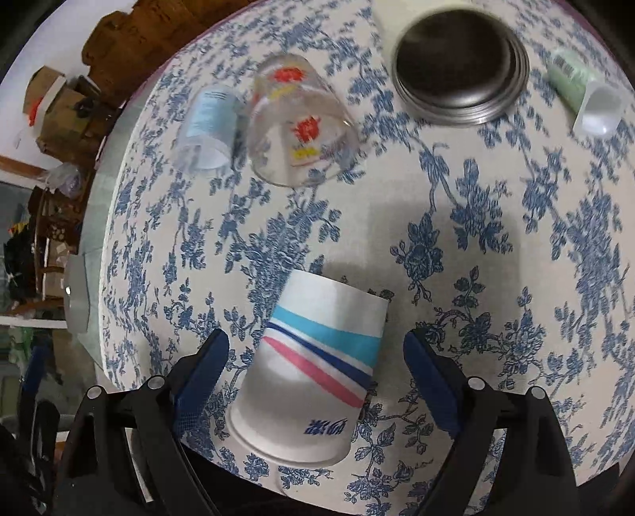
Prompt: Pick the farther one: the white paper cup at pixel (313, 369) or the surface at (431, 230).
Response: surface at (431, 230)

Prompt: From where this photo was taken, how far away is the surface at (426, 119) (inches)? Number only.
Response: 5

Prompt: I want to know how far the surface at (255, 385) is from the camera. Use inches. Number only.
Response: 4

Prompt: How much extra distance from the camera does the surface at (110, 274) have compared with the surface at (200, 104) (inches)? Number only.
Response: 6

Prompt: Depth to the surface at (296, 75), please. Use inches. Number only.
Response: 5

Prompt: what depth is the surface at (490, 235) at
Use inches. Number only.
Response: 5

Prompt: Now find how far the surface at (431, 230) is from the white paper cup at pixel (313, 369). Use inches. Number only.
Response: 4

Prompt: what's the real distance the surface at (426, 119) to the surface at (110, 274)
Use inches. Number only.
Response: 19

